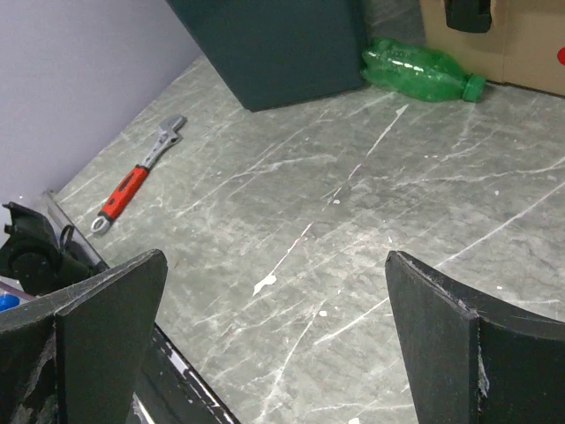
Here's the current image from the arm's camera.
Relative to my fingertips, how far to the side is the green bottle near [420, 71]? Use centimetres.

The left/right displacement of the green bottle near [420, 71] relative to the tool tip is 17 cm right.

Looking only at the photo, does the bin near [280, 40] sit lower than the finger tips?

No.

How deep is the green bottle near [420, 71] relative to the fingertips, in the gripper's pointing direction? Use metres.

Along the tool axis, the green bottle near [420, 71] sits beyond the tool tip by 0.37 m.

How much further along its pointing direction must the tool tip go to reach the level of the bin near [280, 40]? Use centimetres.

The approach depth from the fingertips to the bin near [280, 40] is about 42 cm.

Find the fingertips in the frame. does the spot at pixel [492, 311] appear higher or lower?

In the frame, the spot at pixel [492, 311] appears lower than the fingertips.

